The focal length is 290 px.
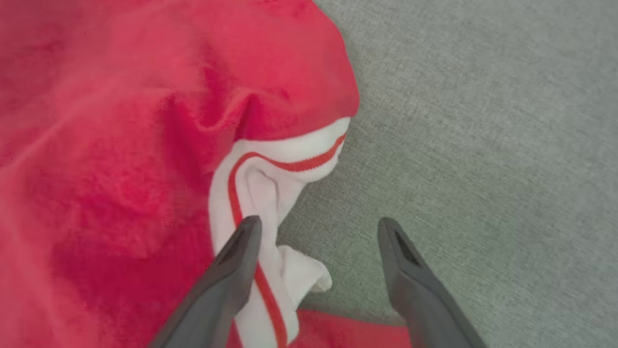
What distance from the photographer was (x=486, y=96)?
0.544 feet

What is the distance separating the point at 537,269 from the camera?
0.513 feet

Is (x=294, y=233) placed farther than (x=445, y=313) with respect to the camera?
Yes

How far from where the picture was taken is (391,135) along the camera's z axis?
16.3 cm

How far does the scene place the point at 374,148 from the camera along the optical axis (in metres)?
0.163

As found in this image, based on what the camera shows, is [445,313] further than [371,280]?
No

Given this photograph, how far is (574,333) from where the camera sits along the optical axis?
0.505 feet

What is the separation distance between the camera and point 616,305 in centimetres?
15.5

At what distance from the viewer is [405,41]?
17.0 cm

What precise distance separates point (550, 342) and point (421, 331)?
0.146 m

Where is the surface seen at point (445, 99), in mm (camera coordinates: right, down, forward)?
(78, -43, 166)

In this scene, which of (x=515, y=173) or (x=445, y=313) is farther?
(x=515, y=173)

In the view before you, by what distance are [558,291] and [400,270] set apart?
0.139 meters

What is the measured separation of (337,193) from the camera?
0.160 metres

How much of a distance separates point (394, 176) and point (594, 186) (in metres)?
0.118

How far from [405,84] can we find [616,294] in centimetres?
17.0

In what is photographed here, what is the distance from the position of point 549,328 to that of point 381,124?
14.5 centimetres

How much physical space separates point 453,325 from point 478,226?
4.36 inches

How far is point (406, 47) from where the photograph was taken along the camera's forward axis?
16.9 centimetres

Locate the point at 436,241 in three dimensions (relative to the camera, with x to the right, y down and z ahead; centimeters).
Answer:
(6.9, 3.7, 15.8)

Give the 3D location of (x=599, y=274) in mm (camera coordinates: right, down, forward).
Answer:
(164, 57, 156)
